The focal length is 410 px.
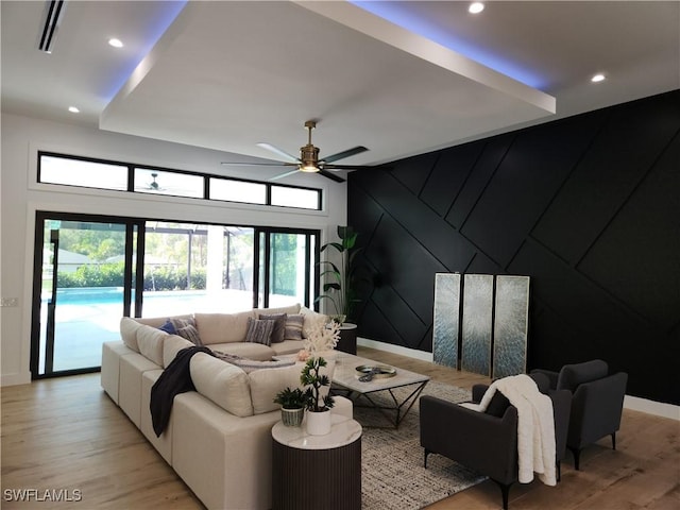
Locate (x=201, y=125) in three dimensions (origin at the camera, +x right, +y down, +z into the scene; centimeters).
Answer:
(-166, -154, 495)

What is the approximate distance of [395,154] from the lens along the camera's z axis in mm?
6496

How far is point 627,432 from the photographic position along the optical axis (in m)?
4.05

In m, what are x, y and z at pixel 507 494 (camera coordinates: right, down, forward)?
(1.10, 1.58, 2.73)

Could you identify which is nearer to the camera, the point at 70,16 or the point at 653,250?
the point at 70,16

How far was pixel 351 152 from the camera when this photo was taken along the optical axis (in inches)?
169

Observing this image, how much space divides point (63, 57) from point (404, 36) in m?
3.18

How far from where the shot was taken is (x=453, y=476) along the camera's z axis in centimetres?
314

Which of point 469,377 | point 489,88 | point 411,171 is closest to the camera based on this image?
point 489,88

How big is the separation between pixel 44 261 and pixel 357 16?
524cm

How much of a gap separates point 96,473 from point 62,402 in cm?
199

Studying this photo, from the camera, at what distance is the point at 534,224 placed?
18.4ft

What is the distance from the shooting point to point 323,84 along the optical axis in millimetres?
3742

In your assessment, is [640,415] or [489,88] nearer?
[489,88]

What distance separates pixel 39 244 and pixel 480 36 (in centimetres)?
584

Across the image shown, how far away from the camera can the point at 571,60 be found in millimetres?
3713

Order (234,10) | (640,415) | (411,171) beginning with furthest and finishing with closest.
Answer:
(411,171), (640,415), (234,10)

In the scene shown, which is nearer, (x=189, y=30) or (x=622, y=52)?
(x=189, y=30)

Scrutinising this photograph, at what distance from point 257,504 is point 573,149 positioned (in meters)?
5.24

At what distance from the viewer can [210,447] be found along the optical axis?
8.45ft

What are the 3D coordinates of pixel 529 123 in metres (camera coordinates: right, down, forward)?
(2.54, -1.76, 5.55)

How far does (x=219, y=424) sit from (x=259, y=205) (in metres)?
5.32

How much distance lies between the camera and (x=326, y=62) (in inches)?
131
